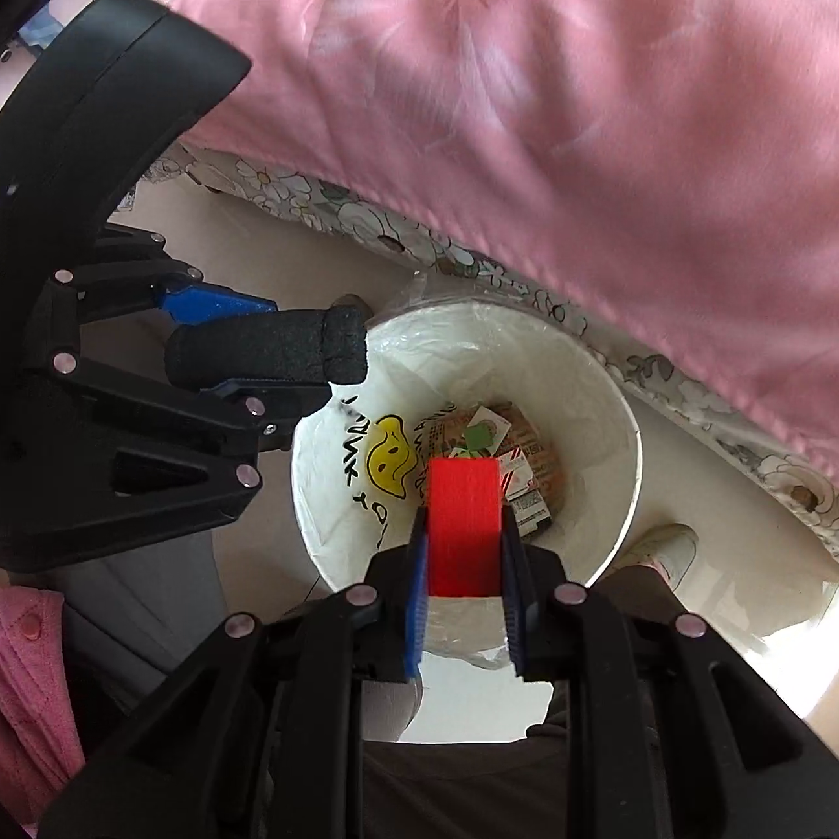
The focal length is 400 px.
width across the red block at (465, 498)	2.0 cm
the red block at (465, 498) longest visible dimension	3.9 cm
